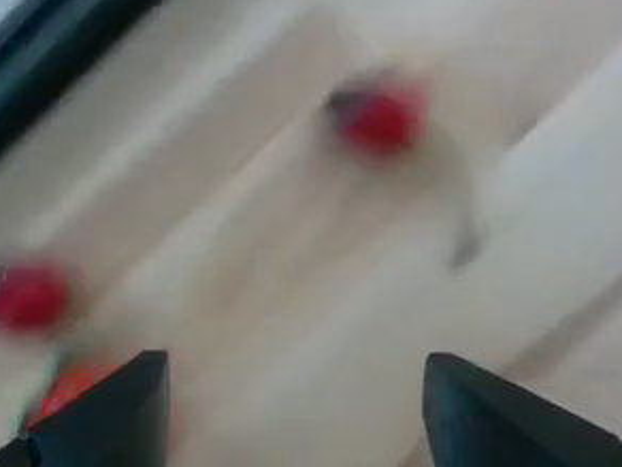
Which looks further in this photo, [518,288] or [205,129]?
[205,129]

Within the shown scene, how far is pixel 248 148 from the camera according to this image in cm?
18.4

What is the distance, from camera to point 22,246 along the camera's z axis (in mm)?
191

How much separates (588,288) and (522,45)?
2.40 inches

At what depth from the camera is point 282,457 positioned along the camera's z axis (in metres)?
0.168

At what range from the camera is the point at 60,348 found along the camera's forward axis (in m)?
0.183

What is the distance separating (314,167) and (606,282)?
0.242 ft

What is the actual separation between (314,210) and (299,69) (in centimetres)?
3.9

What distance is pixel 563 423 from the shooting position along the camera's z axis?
0.082m

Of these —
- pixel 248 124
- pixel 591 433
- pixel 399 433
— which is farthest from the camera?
pixel 248 124

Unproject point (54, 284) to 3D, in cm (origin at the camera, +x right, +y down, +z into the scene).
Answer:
(-6.7, 1.3, 17.3)

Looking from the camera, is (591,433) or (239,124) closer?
(591,433)

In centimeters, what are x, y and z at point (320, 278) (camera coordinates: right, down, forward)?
(0.2, 1.1, 17.5)

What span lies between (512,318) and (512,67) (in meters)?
0.061

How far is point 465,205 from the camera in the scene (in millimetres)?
172

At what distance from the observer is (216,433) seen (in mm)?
172

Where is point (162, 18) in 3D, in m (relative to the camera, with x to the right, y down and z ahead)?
(-0.043, -0.061, 0.195)

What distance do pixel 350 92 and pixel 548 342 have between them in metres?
0.074

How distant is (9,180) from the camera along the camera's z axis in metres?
0.195

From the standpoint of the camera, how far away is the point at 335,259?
17.5 cm

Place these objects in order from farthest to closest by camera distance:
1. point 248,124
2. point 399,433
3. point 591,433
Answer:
1. point 248,124
2. point 399,433
3. point 591,433

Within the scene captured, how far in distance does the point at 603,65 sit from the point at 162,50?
0.372 ft

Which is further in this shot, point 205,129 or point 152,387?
point 205,129
